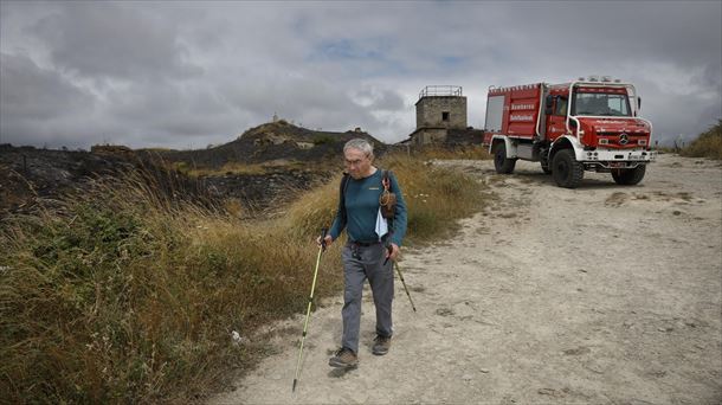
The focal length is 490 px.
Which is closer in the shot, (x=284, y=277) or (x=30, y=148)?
(x=284, y=277)

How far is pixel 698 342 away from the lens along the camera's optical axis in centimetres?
490

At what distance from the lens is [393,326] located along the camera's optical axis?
516cm

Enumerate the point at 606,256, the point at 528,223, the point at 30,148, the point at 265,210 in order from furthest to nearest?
the point at 30,148
the point at 265,210
the point at 528,223
the point at 606,256

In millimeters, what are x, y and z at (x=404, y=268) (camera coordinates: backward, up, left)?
(-7395, -1001, -658)

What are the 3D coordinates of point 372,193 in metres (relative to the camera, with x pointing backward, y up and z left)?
(-4.16, 0.08, -0.10)

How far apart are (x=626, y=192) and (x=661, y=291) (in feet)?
21.9

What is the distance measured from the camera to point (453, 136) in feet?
151

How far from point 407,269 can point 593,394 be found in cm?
370

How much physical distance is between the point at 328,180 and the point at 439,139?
115ft

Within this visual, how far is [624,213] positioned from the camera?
10438mm

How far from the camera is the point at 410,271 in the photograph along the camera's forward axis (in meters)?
7.23

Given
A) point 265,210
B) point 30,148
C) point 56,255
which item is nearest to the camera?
point 56,255

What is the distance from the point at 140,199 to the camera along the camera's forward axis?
6.55 metres

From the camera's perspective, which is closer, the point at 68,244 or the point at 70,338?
the point at 70,338

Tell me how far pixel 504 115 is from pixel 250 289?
12870 millimetres

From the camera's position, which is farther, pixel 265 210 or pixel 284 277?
pixel 265 210

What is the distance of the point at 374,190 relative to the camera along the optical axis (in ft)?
13.7

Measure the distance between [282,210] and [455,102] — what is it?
39.6 m

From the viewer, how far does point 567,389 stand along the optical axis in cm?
394

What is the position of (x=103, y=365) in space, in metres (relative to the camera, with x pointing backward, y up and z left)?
(-3.53, -1.18, 1.87)

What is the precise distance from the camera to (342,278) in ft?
21.2

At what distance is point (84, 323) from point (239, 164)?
29.9 m
